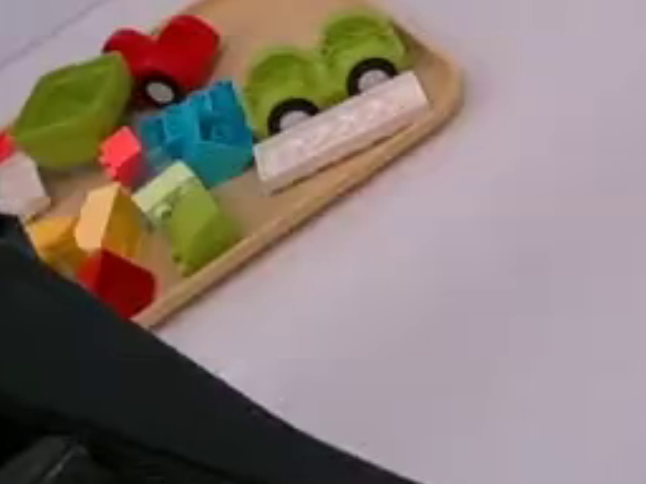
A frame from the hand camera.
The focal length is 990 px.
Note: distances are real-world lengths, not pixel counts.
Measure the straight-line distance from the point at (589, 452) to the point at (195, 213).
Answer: Just about 9.1 inches.
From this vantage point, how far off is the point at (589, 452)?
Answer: That's 13.9 inches.
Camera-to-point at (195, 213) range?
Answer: 19.5 inches.
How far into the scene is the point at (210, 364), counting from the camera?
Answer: Looks like 18.4 inches.
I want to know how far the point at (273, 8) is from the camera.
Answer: About 26.0 inches from the camera.
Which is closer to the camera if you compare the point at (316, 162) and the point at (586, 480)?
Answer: Closer: the point at (586, 480)
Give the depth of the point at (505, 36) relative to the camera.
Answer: Depth: 21.1 inches.
